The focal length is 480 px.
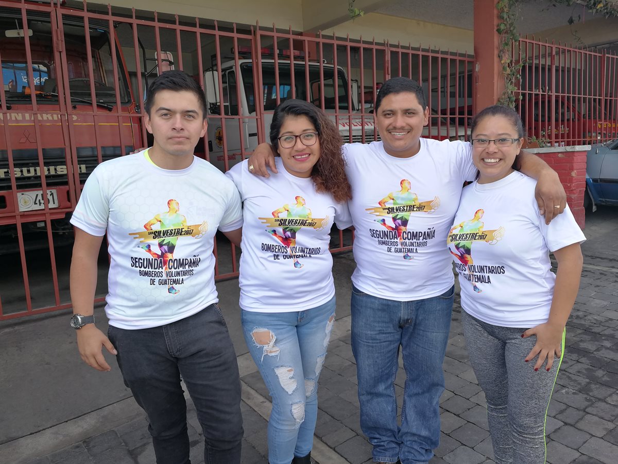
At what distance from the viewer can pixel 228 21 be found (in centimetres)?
775

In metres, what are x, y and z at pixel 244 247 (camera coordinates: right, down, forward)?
(-0.29, 0.07, 2.14)

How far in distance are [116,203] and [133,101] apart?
371 cm

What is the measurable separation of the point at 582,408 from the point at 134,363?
2.59 metres

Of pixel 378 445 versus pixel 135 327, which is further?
pixel 378 445

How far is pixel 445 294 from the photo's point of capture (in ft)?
7.46

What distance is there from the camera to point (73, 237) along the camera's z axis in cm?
517

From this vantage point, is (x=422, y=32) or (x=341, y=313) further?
(x=422, y=32)

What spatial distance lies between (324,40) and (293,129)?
3.44m

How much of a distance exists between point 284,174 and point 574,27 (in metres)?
12.8

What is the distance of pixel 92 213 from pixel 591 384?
10.4ft

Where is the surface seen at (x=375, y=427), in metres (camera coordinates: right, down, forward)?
(0.33, 0.98, 2.38)

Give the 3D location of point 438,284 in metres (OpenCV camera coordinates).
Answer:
(0.61, 0.25, 2.25)

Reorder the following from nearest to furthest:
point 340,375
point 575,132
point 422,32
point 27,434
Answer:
point 27,434, point 340,375, point 575,132, point 422,32

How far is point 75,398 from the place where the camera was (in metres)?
3.10

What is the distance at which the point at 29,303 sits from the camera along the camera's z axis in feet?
12.8

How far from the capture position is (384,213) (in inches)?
86.2

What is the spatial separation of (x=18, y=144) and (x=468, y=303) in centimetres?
414

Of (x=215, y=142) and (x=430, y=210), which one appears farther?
(x=215, y=142)

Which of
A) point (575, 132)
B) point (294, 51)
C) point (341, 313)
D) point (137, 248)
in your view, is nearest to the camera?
point (137, 248)

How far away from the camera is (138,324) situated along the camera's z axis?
70.6 inches

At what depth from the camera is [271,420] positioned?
214 centimetres

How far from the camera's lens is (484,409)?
2904 mm
